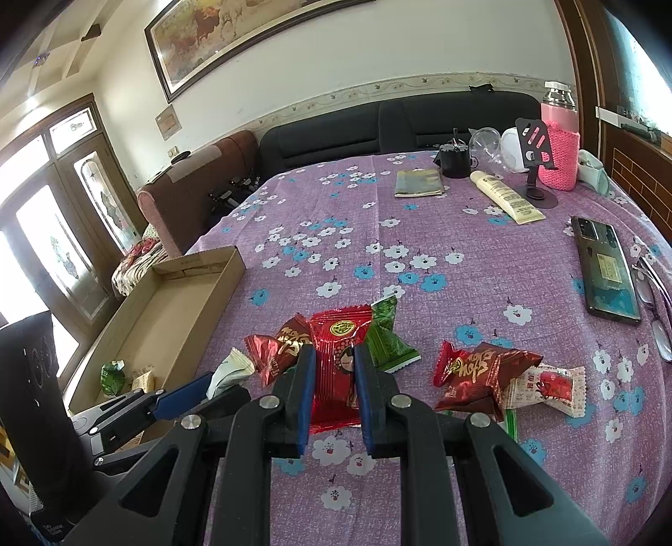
[request] Which is nearer to us in this shot, pixel (441, 426) or pixel (258, 181)? Answer in a sentence.
[reply] Pixel (441, 426) is nearer.
[request] does pixel (389, 466) exceed 10 centimeters in distance from the camera
(Y/N)
[reply] Y
[request] Say the depth of pixel (351, 79). Answer in a sentence.
[reply] The depth is 124 centimeters.
[request] Pixel (483, 196) vs pixel (131, 192), which is nearer the lens? Answer in a sentence.
[reply] Pixel (483, 196) is closer.
[request] What distance separates pixel (225, 276) from the camera? Tell me briefly.
[reply] Estimated at 30 centimeters.
[request] How much distance lies between pixel (225, 276) and pixel (131, 192), point to point? Tell me briefly.
[reply] approx 336 centimeters
